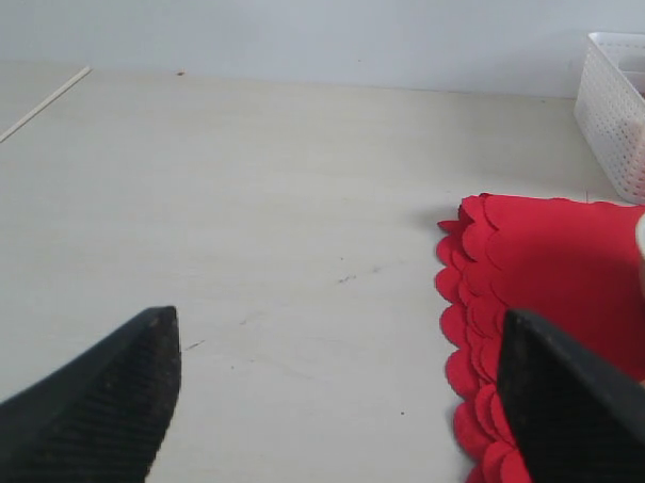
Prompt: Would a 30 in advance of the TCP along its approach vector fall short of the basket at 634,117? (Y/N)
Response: N

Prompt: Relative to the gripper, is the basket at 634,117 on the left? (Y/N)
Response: N

